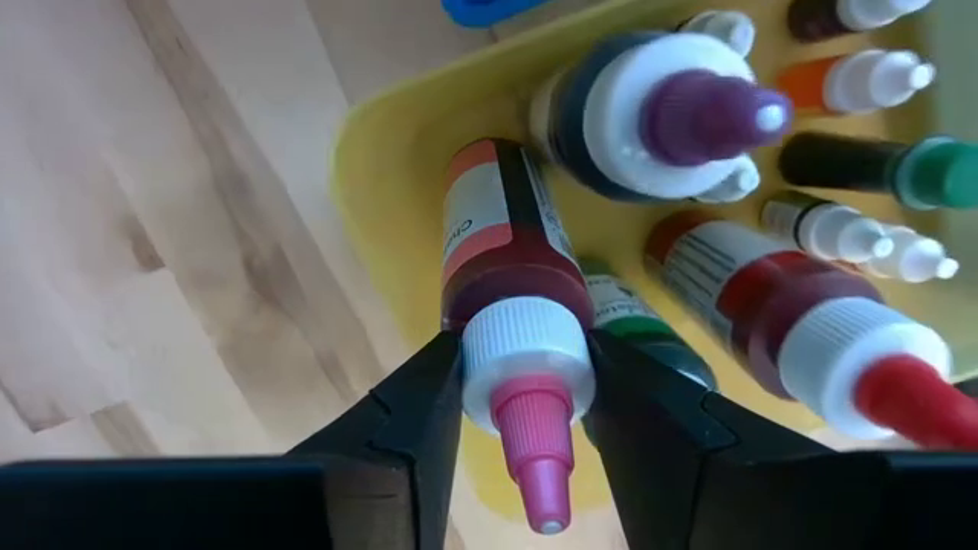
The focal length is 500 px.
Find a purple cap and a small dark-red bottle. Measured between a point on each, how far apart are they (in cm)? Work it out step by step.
Purple cap: pixel (714, 116), depth ≈ 7.0 cm
Small dark-red bottle: pixel (508, 257), depth ≈ 10.4 cm
Offset in the image plane ≈ 3.3 cm
Depth offset = 10.4 − 7.0 = 3.4 cm
Total distance = √(offset in the image plane² + depth offset²) = √(3.3² + 3.4²) = 4.7 cm
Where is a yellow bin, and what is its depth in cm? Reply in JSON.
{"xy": [460, 106], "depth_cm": 16.9}
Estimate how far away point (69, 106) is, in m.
0.170
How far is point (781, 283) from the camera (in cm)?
11.8
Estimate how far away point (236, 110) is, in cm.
17.2
